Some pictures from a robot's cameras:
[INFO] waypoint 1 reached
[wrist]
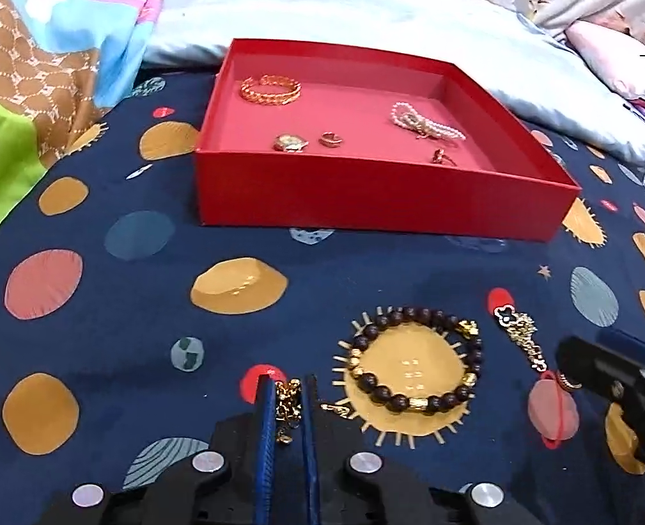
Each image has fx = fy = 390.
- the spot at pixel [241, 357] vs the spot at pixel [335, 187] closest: spot at pixel [241, 357]
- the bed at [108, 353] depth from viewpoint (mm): 148
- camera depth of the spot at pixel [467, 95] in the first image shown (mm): 355
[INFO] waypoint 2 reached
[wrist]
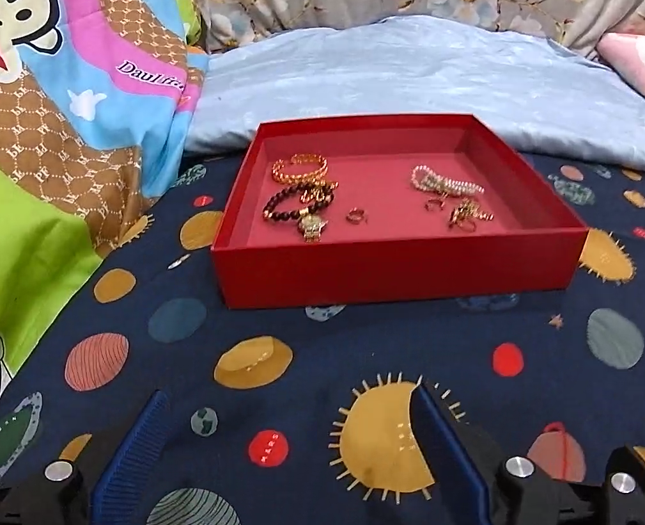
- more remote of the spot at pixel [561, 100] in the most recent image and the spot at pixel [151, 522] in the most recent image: spot at pixel [561, 100] in the most recent image
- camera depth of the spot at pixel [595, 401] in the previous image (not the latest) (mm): 171
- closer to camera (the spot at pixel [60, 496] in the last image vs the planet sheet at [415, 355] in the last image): spot at pixel [60, 496] in the last image
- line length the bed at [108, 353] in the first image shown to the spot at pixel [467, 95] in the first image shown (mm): 380
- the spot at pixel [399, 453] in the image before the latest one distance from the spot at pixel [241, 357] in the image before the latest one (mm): 78
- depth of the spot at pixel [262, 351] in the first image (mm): 165
